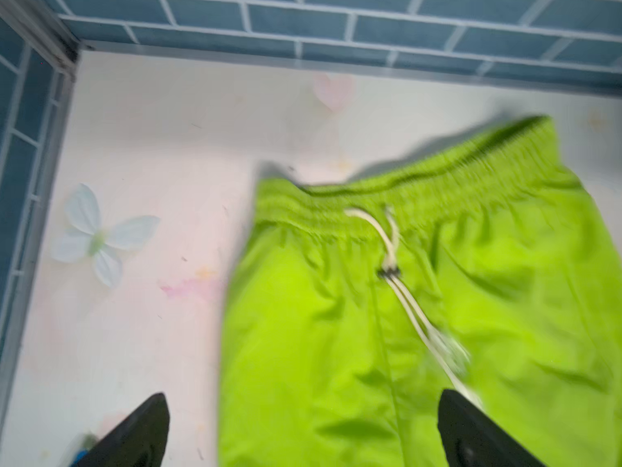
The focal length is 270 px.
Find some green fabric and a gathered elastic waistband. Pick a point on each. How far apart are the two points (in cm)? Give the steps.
Green fabric: pixel (332, 380), depth ≈ 28.2 cm
Gathered elastic waistband: pixel (483, 171), depth ≈ 30.5 cm
Offset across the image ≈ 26.6 cm
Depth offset = 30.5 − 28.2 = 2.3 cm
Distance = √(offset across the image² + depth offset²) = √(26.6² + 2.3²) = 26.7 cm
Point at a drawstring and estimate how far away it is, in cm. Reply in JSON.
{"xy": [450, 353], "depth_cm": 28.3}
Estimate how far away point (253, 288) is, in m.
0.268
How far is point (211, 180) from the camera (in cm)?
32.4
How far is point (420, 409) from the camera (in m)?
0.273
